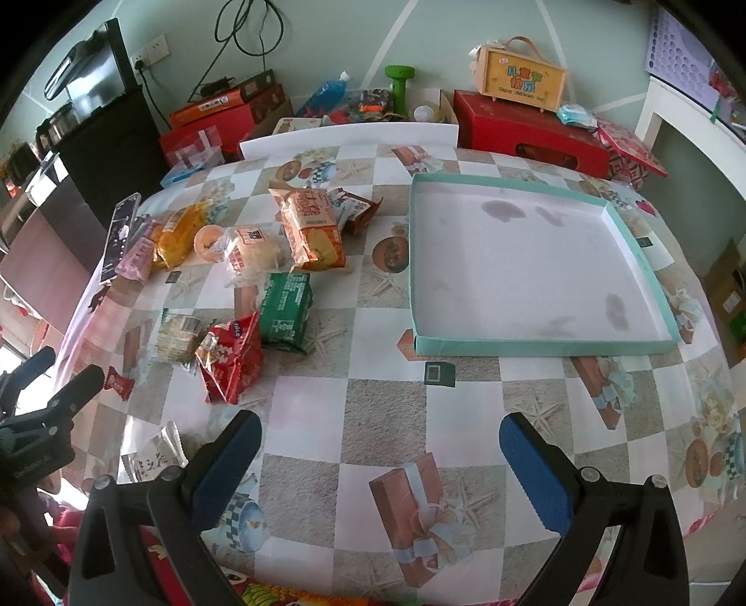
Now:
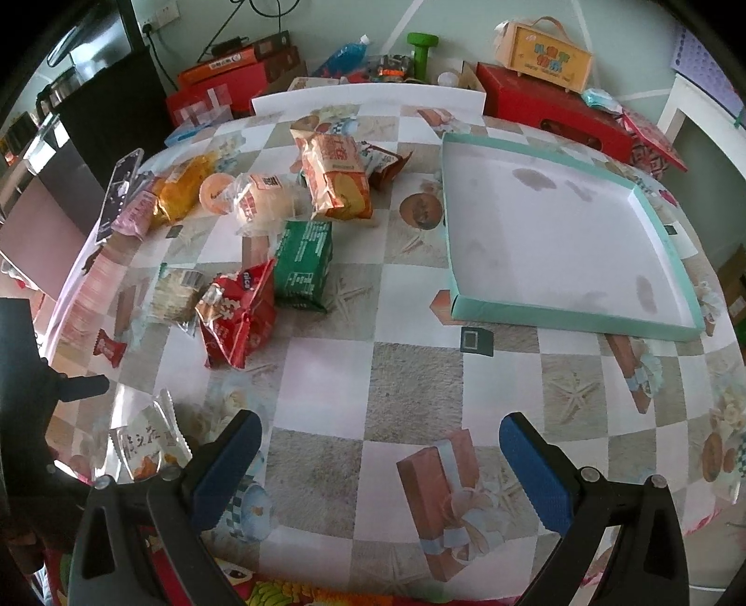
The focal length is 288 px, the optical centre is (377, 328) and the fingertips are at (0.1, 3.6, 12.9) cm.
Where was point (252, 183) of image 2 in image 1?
[239, 238]
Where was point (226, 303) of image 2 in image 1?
[220, 349]
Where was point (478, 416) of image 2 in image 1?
[443, 440]
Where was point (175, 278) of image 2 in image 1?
[176, 323]
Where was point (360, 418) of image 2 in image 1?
[337, 444]
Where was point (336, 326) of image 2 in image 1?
[316, 365]
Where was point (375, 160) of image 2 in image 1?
[347, 209]
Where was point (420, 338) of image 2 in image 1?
[388, 374]
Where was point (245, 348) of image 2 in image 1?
[237, 387]
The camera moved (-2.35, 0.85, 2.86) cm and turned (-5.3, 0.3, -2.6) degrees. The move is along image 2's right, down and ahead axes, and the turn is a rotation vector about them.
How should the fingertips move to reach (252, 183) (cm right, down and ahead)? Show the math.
Same point in image 1: (239, 238)
Lens distortion: too large to triangulate
Estimated depth ≈ 20.3 cm
Right of the camera ≈ -10.6 cm
Down from the camera ≈ -12.2 cm
From the fingertips = (right, down, depth) − fingertips = (-10.6, -12.2, 20.3) − (0.1, 3.6, 12.9) = (-10.7, -15.8, 7.4) cm
Would the fingertips close on that exact spot? no
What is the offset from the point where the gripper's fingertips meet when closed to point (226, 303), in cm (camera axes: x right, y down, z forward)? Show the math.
Same point in image 1: (220, 349)
Lens distortion: too large to triangulate
Estimated depth ≈ 16.2 cm
Right of the camera ≈ -9.5 cm
Down from the camera ≈ -1.6 cm
From the fingertips = (right, down, depth) − fingertips = (-9.5, -1.6, 16.2) − (0.1, 3.6, 12.9) = (-9.6, -5.2, 3.3) cm
Would the fingertips close on that exact spot? no
